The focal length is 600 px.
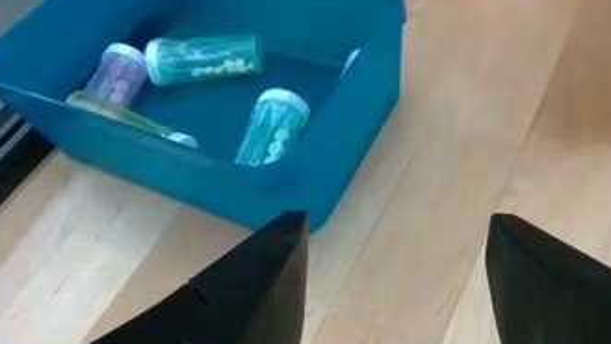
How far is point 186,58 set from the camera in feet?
1.117

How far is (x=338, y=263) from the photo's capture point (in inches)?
10.54

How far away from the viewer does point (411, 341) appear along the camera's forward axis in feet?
0.783

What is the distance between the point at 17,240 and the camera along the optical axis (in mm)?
318

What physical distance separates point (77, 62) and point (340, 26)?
0.497 feet

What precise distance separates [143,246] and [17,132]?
0.112 m

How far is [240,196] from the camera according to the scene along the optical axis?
0.253 metres

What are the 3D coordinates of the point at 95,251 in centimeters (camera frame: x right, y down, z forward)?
(-10.1, 3.8, 30.2)

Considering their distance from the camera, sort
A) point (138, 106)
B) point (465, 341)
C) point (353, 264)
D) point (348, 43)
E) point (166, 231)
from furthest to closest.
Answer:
point (138, 106) > point (348, 43) > point (166, 231) > point (353, 264) > point (465, 341)

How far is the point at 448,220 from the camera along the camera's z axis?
0.267 metres

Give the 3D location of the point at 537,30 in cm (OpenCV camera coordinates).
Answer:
(13.1, -8.0, 32.8)

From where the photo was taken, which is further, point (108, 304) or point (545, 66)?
point (545, 66)

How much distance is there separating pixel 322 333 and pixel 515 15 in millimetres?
215

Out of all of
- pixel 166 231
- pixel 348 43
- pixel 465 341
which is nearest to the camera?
pixel 465 341

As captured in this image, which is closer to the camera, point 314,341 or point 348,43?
point 314,341

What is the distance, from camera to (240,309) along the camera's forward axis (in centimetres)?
7.1

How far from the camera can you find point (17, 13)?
7.108ft

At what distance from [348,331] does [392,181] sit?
0.251 ft

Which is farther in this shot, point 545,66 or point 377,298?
point 545,66

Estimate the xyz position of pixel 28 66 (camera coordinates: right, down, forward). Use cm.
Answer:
(-14.4, -5.6, 32.1)

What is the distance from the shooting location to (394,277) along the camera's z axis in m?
0.257

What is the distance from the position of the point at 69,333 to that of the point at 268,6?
19.3 centimetres

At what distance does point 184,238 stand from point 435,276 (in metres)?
0.121
